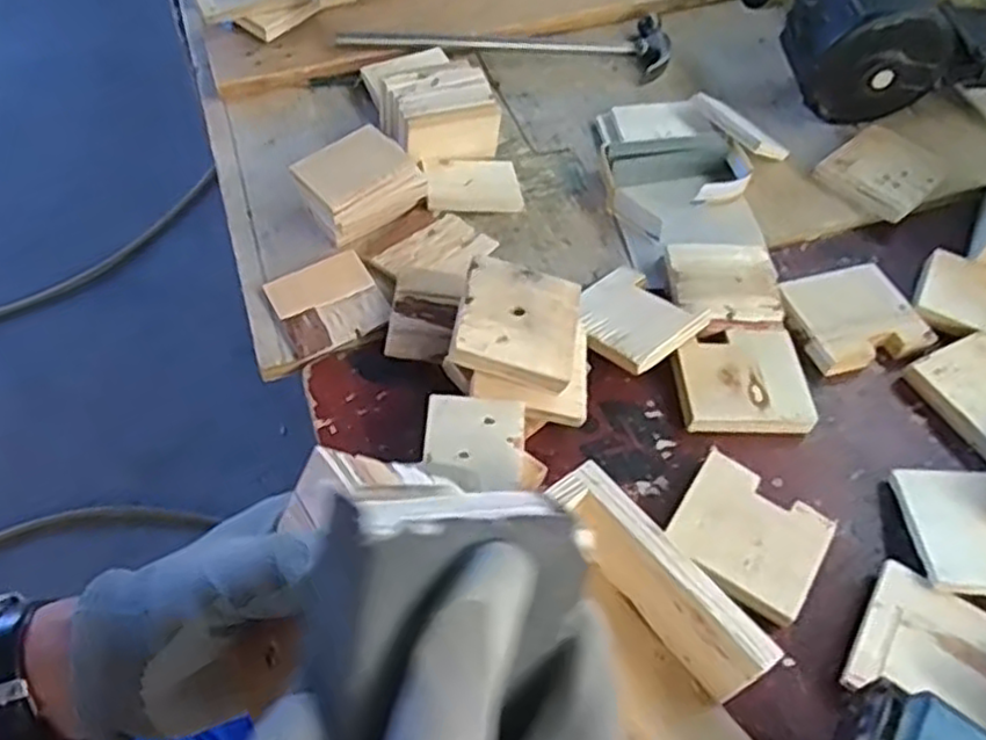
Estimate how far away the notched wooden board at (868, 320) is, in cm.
63.5
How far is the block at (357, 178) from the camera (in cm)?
70.6
